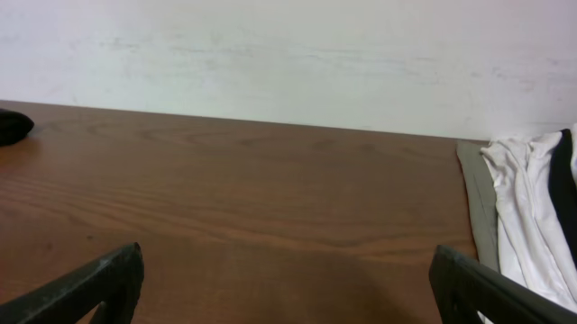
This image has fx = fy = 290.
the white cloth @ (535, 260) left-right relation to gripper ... Right.
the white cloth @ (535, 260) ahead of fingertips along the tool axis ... 15.1cm.
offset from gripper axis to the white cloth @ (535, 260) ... Right by 24.8cm; down by 13.9cm.
